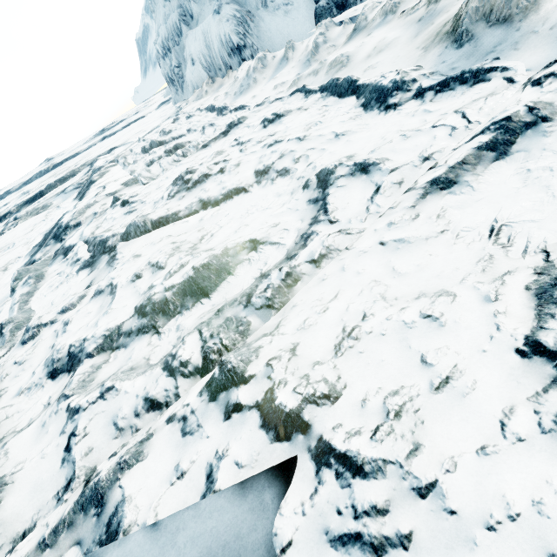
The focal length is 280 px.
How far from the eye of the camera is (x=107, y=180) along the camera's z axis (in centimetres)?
951

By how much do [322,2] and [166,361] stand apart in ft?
49.6

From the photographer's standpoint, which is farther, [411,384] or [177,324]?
[177,324]

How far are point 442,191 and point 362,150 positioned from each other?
150 cm

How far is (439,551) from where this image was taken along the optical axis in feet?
3.81

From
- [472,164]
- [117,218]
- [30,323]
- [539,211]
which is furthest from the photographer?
[117,218]

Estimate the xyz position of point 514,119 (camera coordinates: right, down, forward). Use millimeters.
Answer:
(2353, -1582, 2773)

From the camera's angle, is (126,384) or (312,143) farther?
(312,143)

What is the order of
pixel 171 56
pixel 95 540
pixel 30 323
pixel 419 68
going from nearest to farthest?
pixel 95 540 → pixel 30 323 → pixel 419 68 → pixel 171 56

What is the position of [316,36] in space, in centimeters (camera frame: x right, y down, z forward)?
(120, -768, 882)

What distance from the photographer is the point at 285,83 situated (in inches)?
330

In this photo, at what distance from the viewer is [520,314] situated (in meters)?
1.62

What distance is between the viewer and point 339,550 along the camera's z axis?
1275 mm

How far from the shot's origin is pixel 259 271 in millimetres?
3053

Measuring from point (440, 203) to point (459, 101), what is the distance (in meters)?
2.22

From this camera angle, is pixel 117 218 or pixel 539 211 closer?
pixel 539 211

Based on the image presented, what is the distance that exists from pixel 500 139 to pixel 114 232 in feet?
19.1

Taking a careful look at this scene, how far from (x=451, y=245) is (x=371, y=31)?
794 cm

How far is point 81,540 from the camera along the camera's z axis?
6.16ft

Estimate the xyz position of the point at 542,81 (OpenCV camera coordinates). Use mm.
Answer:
(2906, -2169, 3064)

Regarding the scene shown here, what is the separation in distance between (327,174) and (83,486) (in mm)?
3807

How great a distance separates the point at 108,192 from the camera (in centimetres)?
781

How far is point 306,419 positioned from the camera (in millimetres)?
1646
